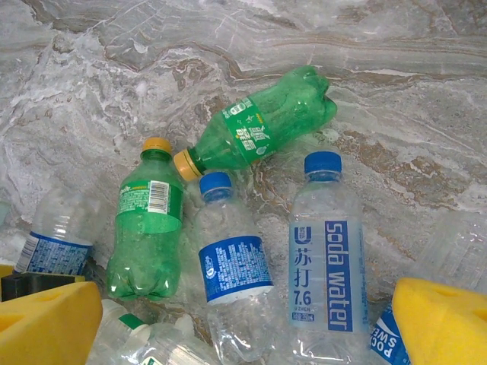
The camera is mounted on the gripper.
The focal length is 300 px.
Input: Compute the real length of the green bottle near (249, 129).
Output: approximately 6.2 inches
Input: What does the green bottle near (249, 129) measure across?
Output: approximately 2.2 inches
